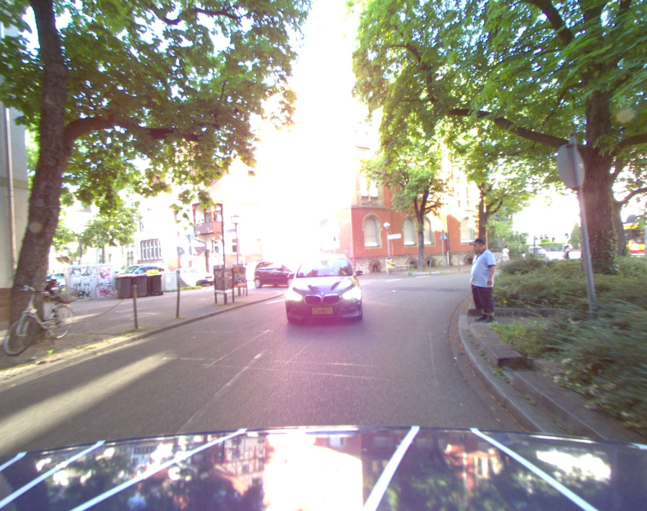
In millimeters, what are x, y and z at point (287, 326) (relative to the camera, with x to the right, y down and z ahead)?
(-870, 1684, 7906)

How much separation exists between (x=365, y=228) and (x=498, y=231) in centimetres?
1818

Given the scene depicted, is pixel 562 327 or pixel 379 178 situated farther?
pixel 379 178

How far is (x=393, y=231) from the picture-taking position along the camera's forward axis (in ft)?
94.3

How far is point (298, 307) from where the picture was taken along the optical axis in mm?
7445

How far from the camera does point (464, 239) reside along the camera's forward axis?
3228 centimetres

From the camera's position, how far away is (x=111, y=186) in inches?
400

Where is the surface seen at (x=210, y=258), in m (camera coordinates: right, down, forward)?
(-14.09, 0.36, 40.92)

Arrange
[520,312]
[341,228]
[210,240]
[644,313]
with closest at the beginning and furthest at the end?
[644,313] < [520,312] < [341,228] < [210,240]

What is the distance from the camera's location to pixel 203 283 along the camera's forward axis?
75.9 feet

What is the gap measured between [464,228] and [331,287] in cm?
2799

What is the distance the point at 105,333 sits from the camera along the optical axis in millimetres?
7818

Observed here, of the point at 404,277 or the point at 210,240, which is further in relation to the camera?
the point at 210,240

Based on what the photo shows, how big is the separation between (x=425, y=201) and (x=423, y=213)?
0.87 metres

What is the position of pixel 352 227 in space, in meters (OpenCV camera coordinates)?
(2.15, -2.11, 25.87)

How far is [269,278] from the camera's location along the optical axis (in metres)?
19.0

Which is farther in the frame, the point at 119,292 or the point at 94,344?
the point at 119,292

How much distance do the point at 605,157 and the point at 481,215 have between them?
65.3 ft

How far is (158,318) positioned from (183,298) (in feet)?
17.2

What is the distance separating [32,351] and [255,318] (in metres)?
5.06

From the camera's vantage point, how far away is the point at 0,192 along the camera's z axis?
8.64 meters

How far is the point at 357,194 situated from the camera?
86.2ft

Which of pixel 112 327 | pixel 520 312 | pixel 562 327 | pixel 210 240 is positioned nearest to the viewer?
pixel 562 327
